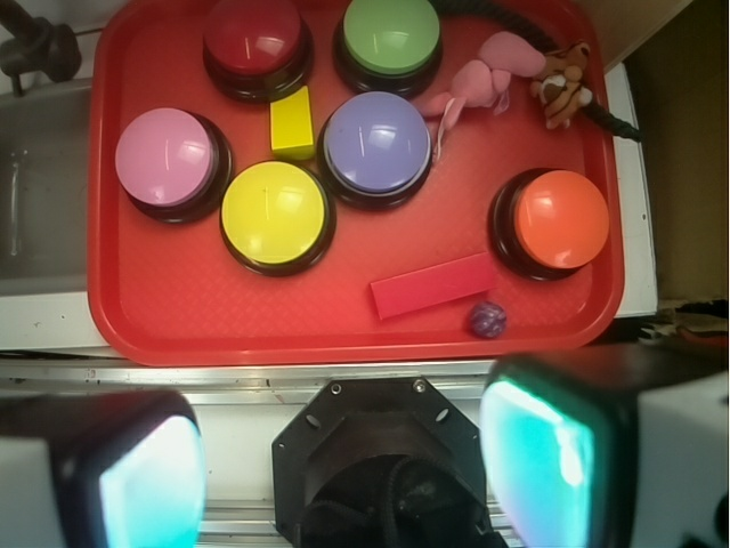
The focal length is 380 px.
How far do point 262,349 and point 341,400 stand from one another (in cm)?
6.9

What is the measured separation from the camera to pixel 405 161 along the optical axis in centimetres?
26.1

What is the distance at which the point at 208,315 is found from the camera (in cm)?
28.5

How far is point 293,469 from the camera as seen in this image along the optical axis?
258 millimetres

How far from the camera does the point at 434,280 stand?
278mm

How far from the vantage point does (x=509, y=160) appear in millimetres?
295

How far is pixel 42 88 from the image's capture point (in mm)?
291

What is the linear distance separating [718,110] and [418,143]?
23.5 cm

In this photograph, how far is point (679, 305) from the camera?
287 mm

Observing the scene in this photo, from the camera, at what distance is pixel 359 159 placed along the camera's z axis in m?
0.260

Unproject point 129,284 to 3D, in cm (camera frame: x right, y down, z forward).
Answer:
(-16.8, 0.4, 28.5)

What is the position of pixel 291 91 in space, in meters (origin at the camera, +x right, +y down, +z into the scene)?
(-0.043, -0.145, 0.286)

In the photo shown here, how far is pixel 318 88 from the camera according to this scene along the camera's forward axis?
0.963ft

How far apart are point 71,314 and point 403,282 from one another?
0.259 meters

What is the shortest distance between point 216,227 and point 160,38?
0.169 m

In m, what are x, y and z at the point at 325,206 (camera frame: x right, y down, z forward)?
(-0.015, -0.052, 0.266)

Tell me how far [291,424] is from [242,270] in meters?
0.119

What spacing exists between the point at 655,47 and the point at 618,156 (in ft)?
0.340
